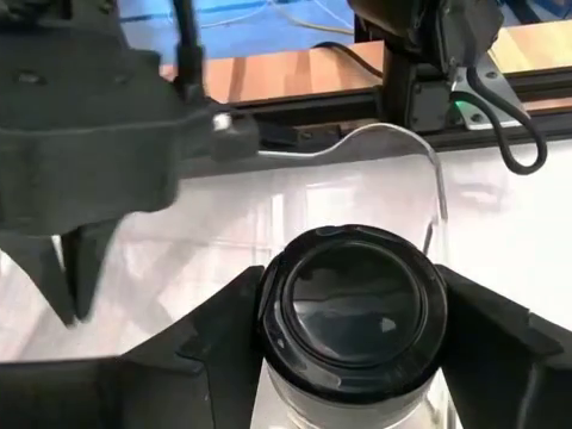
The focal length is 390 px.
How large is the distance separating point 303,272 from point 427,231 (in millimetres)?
207

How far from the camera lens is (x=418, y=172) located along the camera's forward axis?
0.31 m

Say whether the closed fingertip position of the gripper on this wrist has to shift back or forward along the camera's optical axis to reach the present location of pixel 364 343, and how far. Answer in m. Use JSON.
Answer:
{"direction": "back", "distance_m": 0.030}

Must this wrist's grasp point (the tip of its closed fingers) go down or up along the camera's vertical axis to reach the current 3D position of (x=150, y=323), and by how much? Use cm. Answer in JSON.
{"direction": "down", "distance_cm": 5.3}

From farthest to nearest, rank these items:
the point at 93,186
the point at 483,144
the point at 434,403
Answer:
the point at 483,144
the point at 434,403
the point at 93,186

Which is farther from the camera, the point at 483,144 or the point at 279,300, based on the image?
the point at 483,144

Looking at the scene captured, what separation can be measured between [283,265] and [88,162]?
0.198ft

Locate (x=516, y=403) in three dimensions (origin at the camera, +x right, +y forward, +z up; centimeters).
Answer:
(3.9, 6.1, -3.2)

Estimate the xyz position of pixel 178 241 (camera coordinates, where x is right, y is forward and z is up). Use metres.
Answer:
(-0.081, 0.300, -0.020)

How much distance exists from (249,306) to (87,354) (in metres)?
0.22

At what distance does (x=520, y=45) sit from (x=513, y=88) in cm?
9.3

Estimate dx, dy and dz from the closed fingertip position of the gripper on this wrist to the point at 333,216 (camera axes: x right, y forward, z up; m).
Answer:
(0.018, 0.183, 0.018)

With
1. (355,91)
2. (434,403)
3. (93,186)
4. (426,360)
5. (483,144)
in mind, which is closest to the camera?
(426,360)

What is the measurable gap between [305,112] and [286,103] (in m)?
0.02

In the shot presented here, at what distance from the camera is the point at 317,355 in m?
0.08

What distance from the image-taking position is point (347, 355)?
77 mm

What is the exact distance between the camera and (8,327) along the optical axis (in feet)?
0.91

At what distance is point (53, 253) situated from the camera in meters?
0.18

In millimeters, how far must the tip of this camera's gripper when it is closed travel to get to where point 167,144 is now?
67

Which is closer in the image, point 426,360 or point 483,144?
point 426,360

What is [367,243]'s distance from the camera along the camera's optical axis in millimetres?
90

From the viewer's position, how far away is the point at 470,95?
0.28 m

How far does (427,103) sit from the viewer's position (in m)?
0.28

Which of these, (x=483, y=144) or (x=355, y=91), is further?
(x=355, y=91)

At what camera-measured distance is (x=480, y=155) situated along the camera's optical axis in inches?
12.09

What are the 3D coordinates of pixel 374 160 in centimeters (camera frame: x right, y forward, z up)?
(7.5, 32.0, 4.6)
